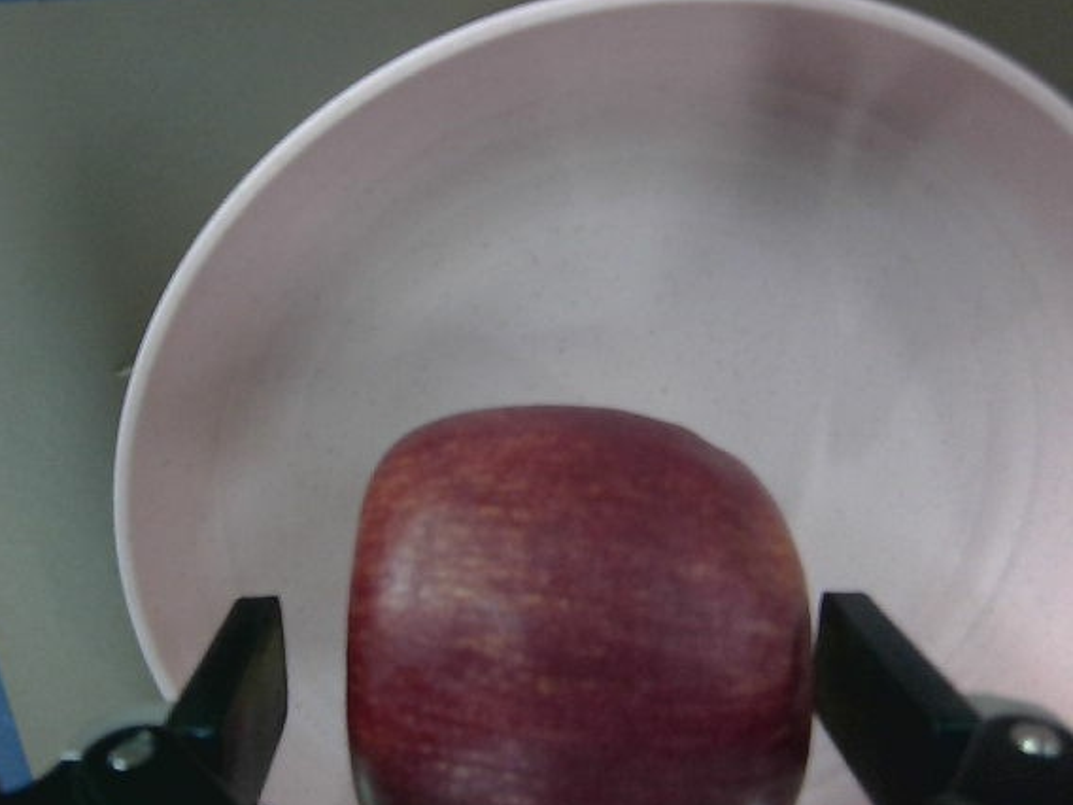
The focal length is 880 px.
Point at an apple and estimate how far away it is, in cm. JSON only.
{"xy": [577, 632], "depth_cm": 11.3}
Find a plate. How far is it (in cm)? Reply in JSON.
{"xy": [620, 199], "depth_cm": 15.7}
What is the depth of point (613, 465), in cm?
12.5
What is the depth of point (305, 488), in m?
0.178
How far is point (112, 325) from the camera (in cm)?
17.3
